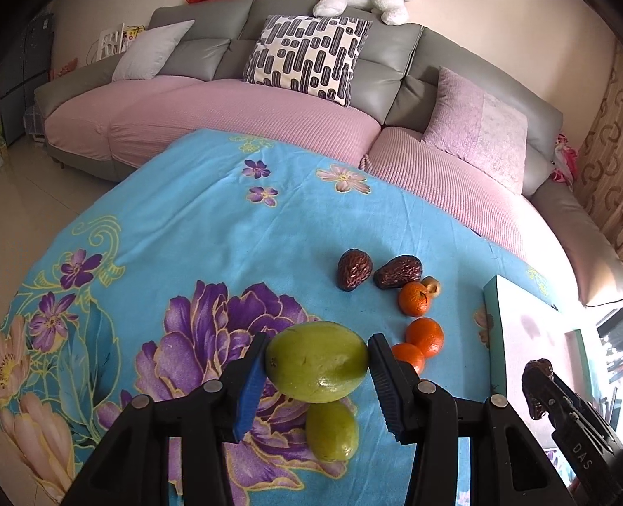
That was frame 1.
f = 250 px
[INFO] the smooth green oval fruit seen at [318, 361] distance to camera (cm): 9
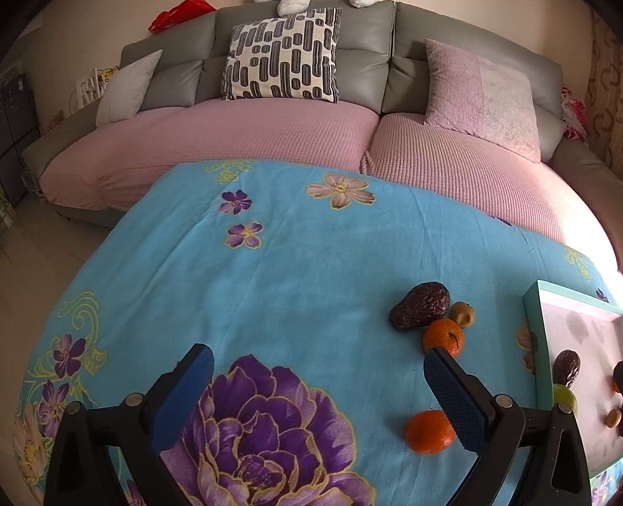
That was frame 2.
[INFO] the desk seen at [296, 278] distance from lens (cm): 23
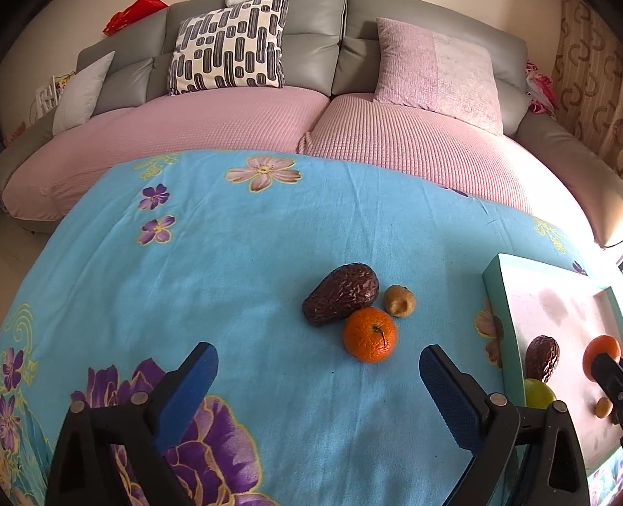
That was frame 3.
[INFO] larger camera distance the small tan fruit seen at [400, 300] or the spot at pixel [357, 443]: small tan fruit seen at [400, 300]
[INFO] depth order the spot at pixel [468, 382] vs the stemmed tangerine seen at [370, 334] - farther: stemmed tangerine seen at [370, 334]
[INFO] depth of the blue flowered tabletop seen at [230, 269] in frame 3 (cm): 20
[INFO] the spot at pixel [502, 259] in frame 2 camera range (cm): 25
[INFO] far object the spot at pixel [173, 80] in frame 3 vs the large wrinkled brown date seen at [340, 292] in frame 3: spot at pixel [173, 80] in frame 3
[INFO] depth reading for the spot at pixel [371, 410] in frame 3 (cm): 13
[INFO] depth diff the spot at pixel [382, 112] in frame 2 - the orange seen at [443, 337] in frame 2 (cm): 62
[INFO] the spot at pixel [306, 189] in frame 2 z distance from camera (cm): 32
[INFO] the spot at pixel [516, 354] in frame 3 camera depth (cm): 13
